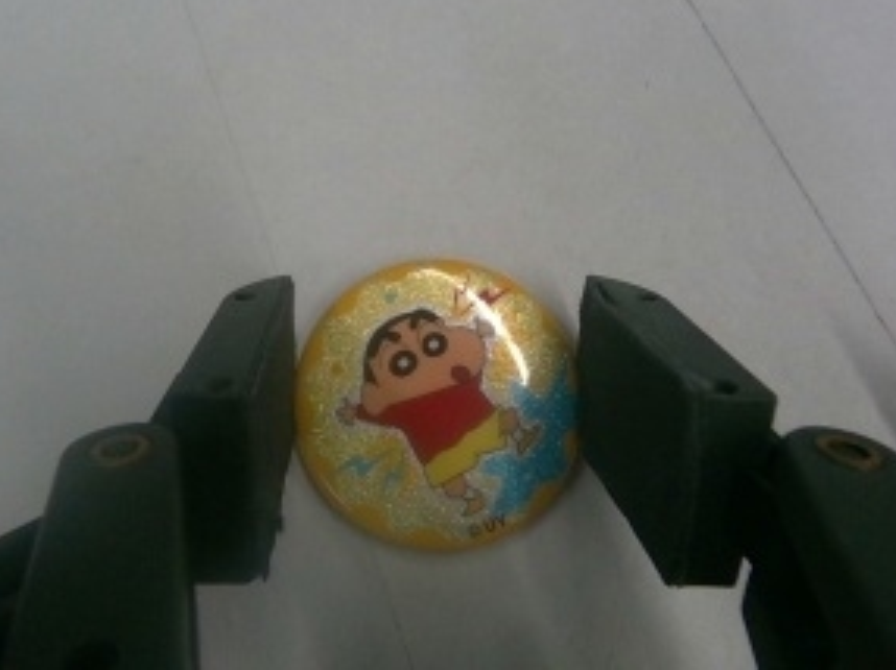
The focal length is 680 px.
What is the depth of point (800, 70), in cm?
12.5
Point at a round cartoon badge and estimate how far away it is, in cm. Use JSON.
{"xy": [437, 383], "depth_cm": 8.8}
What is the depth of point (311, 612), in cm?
9.9
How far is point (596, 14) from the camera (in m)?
0.129
